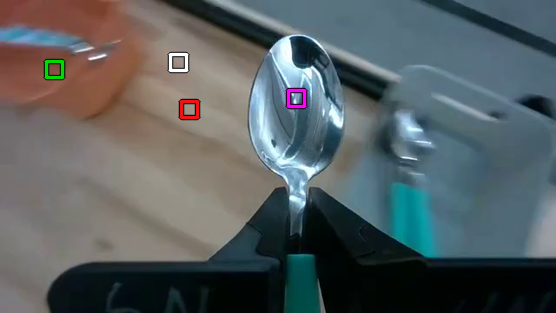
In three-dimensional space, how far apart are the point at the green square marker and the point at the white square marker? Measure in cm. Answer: 14cm
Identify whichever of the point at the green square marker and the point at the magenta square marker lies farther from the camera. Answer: the point at the green square marker
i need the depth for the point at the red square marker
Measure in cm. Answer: 32cm
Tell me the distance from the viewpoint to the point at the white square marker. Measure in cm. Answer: 34cm
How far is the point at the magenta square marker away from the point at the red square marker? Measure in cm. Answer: 24cm
